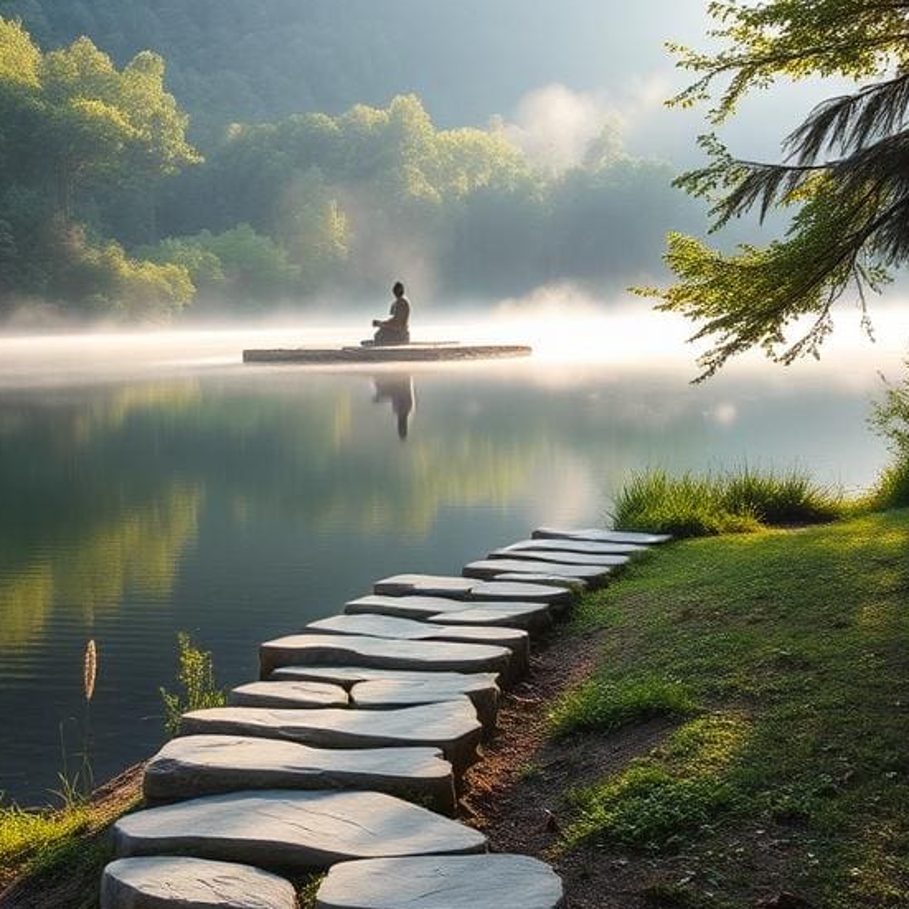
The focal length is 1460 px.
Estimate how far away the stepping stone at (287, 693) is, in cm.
473.0
